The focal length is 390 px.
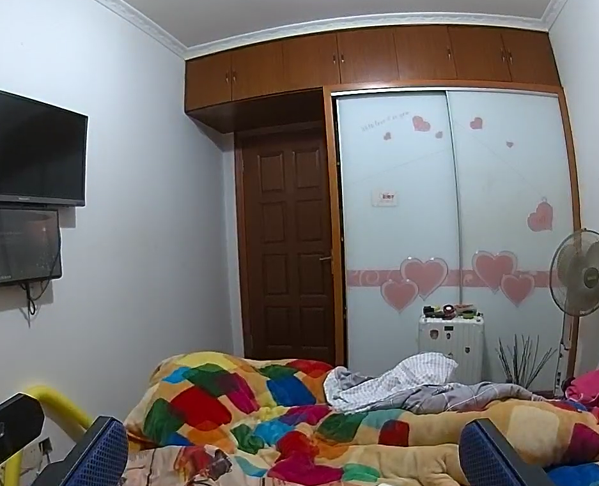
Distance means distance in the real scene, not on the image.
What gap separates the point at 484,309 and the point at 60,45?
2.71 meters

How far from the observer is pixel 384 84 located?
234.0cm

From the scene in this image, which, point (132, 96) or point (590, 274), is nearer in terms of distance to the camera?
point (590, 274)

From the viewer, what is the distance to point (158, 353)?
86.76 inches

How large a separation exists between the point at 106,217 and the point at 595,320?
2734mm

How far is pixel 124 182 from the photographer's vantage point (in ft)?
6.67

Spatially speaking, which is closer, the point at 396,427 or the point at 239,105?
the point at 396,427

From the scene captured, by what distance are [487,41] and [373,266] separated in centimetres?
172.2

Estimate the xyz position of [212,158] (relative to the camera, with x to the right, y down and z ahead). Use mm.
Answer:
(-692, -703, 3113)

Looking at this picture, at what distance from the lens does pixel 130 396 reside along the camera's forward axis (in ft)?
6.16

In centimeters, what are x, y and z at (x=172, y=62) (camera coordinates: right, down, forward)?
(-87.8, -132.7, 253.5)

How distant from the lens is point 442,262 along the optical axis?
7.421 feet

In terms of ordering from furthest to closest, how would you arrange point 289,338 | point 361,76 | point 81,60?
1. point 289,338
2. point 361,76
3. point 81,60

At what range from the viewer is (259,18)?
7.729 feet

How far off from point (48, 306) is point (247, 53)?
2.11 m

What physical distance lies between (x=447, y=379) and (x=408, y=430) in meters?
0.39

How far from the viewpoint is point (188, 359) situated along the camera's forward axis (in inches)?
51.04

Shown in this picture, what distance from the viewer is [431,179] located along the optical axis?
2293 mm

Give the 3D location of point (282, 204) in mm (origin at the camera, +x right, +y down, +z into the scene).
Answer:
(-132, -315, 3170)

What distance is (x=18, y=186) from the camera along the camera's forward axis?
1.24 m

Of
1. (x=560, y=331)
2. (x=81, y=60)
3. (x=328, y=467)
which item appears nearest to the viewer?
(x=328, y=467)

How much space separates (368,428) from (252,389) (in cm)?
41.6
